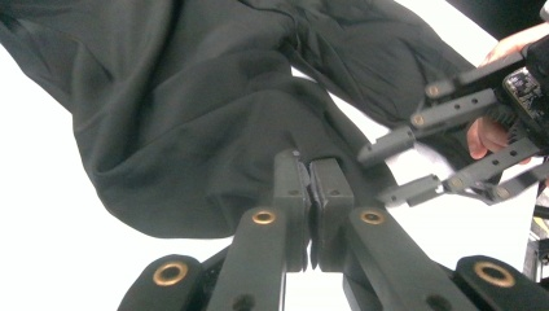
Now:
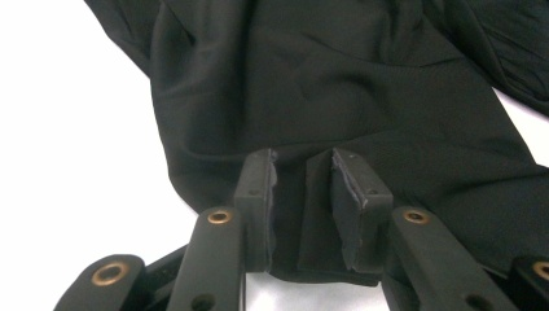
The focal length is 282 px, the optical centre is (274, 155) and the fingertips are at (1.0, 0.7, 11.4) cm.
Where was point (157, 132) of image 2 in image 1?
[81, 164]
